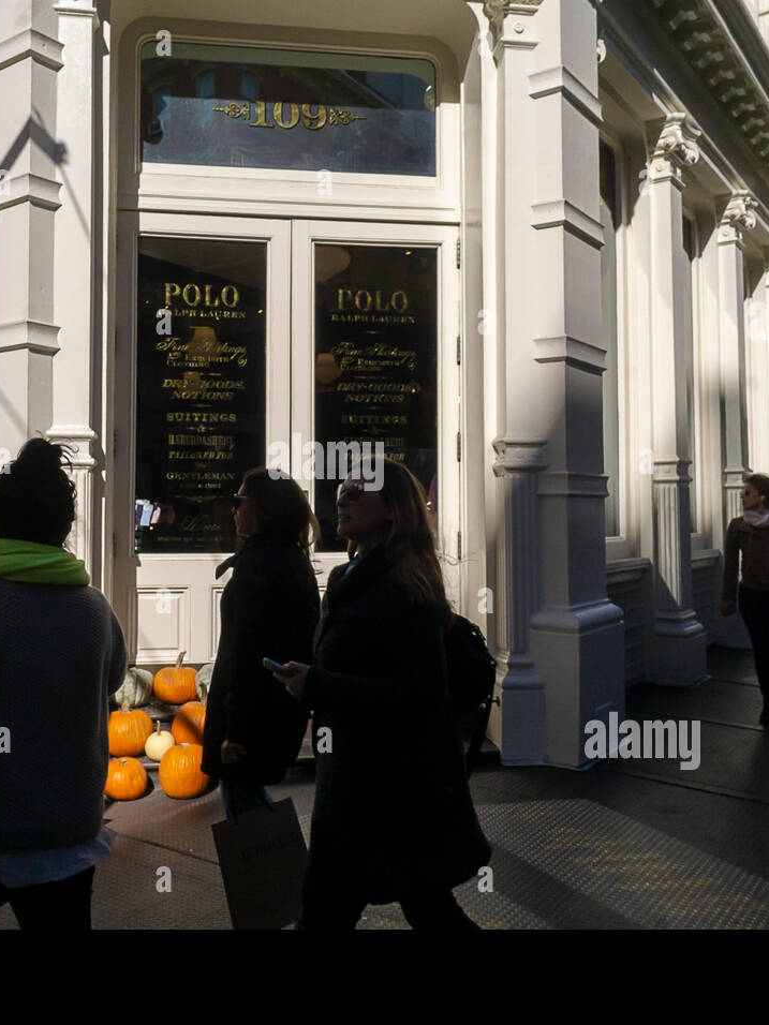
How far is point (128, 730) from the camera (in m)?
5.445
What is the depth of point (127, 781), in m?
4.965
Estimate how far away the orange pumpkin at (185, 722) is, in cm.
537.9
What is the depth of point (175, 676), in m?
5.949
